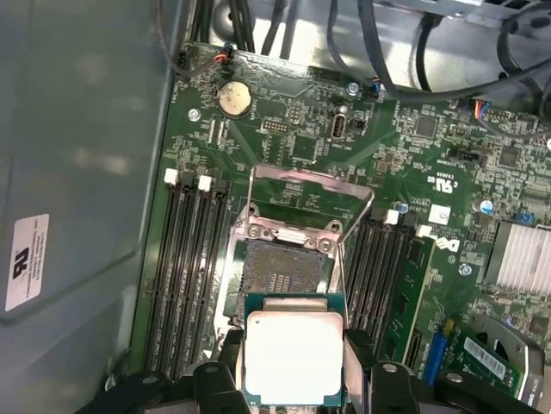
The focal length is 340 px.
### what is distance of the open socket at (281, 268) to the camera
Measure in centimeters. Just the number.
22.5

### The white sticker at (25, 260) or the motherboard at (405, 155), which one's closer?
white sticker

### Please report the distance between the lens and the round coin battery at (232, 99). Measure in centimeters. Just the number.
21.0

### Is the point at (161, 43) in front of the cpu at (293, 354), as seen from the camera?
No.

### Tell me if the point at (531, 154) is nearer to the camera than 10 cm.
No.

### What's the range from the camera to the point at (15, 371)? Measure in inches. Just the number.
4.7

